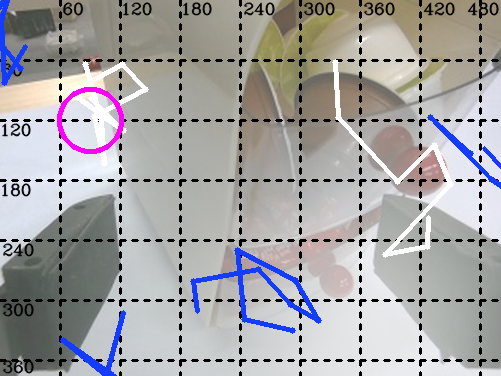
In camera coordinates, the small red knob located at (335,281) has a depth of seventeen centimetres.
